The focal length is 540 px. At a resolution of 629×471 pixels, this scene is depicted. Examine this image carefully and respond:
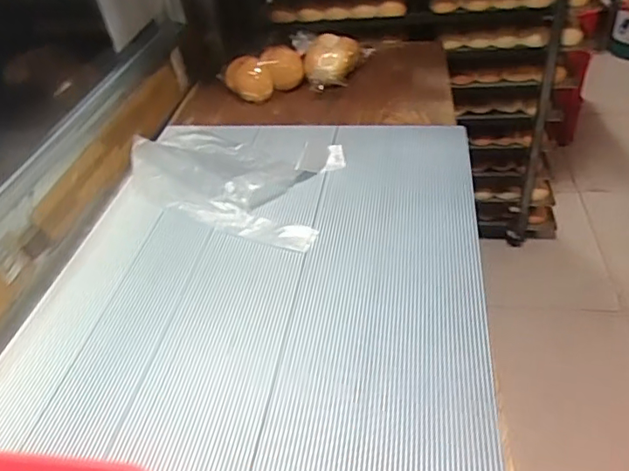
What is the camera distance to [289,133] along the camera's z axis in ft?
3.412

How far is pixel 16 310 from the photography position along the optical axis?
0.742m

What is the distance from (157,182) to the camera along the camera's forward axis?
3.083 feet

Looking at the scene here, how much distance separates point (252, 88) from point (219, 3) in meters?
0.334

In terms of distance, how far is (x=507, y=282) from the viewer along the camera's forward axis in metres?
1.655

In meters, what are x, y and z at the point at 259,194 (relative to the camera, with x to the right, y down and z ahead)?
(-0.091, -0.068, 0.883)

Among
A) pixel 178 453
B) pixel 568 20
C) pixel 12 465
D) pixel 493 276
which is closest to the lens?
pixel 12 465

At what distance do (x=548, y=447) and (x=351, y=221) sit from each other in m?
0.994

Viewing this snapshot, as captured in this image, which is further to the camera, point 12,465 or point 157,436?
point 157,436

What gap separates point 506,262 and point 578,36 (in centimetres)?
69.1

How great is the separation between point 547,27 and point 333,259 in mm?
1024

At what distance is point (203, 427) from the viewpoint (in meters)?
0.636

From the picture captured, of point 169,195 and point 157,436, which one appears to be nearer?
point 157,436

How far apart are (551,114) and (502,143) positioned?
15.1 centimetres

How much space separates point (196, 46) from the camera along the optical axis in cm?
139.4

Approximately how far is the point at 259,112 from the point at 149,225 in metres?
0.458

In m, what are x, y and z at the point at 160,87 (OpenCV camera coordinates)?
(-0.353, -0.339, 1.227)

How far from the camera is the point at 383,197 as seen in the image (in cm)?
86.3

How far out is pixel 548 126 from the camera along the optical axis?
1.566 m

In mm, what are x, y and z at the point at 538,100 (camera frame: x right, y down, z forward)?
(630, -379, 1505)

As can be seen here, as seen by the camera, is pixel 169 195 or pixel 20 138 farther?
pixel 20 138

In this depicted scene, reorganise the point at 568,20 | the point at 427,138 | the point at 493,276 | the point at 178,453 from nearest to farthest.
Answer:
the point at 178,453
the point at 427,138
the point at 568,20
the point at 493,276

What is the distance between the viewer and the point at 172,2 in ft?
4.343
